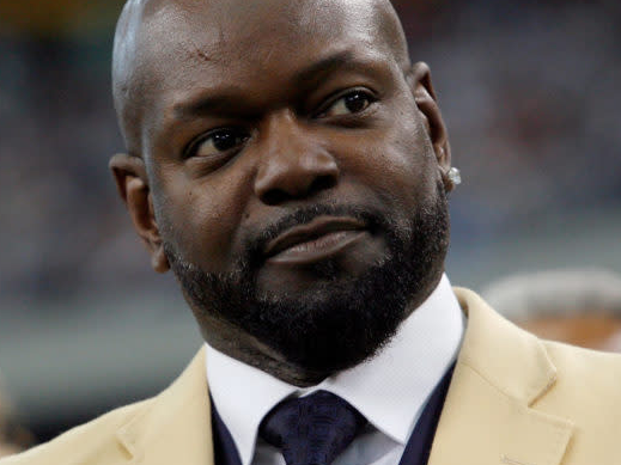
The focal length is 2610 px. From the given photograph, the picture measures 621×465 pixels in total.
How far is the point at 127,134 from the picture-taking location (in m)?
4.32

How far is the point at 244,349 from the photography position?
13.4 feet

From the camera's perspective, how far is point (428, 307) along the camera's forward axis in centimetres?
401

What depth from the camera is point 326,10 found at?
12.8ft

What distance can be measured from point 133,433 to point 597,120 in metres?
9.16

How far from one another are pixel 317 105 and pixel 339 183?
7.1 inches

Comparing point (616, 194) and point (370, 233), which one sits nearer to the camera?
point (370, 233)

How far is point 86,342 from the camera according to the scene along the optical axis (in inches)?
549

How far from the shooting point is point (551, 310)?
24.9 feet

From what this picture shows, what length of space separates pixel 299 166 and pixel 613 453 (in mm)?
590

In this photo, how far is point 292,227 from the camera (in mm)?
3686

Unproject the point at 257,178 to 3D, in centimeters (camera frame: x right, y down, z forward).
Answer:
(-8, -8, 375)

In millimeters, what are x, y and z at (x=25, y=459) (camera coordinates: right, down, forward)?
(-467, 373, 4283)

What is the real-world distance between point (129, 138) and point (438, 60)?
9.72 metres

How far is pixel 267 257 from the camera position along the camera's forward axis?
3.79m

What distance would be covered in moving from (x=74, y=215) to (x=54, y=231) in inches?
5.6

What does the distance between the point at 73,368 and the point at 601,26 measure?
3.33m

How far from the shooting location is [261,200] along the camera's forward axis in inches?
148

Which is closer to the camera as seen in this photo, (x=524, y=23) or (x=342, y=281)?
(x=342, y=281)

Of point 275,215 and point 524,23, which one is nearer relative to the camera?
point 275,215

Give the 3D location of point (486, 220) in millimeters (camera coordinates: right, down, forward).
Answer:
(895, -61, 13262)
